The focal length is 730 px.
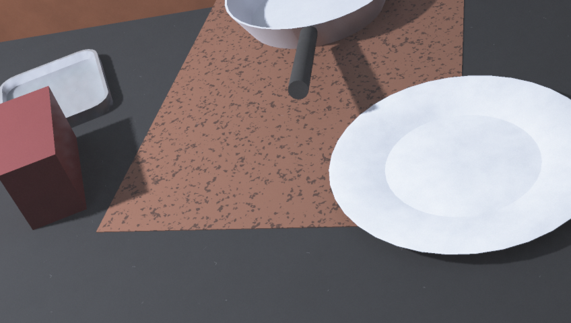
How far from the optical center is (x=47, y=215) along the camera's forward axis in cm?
78.9

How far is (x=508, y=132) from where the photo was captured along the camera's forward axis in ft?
2.374

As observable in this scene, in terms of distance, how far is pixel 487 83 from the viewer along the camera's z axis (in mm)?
776

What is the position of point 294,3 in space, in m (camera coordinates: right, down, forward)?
(0.013, -0.227, 1.039)

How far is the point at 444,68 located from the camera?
2.754 feet

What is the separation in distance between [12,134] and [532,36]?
1.980ft

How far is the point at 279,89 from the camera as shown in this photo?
88.8 cm

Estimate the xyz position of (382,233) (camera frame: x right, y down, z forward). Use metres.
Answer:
(0.087, 0.064, 0.647)

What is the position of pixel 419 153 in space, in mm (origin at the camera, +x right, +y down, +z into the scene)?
(135, -8, 731)

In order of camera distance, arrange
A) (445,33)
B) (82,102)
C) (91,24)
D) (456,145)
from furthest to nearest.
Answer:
(91,24) > (82,102) > (445,33) > (456,145)

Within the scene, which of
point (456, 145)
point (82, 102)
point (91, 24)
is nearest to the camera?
point (456, 145)

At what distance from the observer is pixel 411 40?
900 millimetres

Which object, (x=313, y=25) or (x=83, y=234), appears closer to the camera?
(x=83, y=234)

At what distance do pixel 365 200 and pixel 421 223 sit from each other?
0.203 feet

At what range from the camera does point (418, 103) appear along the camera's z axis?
30.80 inches

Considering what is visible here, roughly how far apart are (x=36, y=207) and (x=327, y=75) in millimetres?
369

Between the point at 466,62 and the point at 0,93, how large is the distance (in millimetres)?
634

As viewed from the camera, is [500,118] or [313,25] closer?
[500,118]

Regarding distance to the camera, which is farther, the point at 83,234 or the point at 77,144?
the point at 77,144

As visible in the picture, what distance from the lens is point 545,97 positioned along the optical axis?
2.413ft

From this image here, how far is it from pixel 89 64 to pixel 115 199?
1.065ft

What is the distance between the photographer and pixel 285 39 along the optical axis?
0.931 m

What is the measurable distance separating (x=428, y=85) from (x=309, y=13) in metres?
0.271
